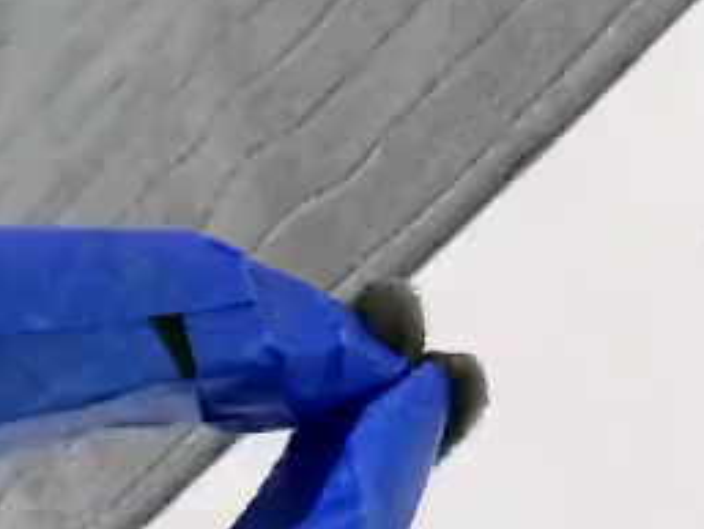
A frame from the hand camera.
**Is the surface at (409, 86) farther from the camera than the surface at (165, 15)? Return a boolean.**
False

**Work out how far the surface at (688, 226) is from the camera's viewpoint. I need it in cm.**
Around 19.4 centimetres

**Camera-to-surface at (609, 242) range? I need it in cm.**
Around 20.4 centimetres

**Tell me: the surface at (9, 56) or the surface at (431, 497), which is nearer the camera?**
The surface at (431, 497)

